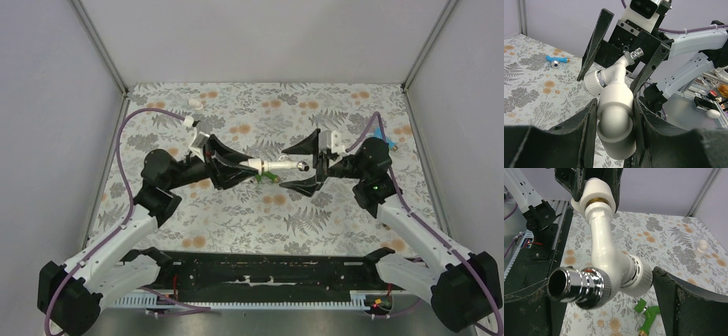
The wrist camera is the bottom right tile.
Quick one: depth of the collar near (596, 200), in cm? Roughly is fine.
14 cm
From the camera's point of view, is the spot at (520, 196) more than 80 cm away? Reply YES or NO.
NO
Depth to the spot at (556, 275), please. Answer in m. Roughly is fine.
0.07 m
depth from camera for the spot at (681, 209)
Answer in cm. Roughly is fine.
87 cm
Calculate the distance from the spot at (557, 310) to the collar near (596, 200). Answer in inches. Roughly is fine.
4 in
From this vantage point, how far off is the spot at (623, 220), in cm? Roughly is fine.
71 cm
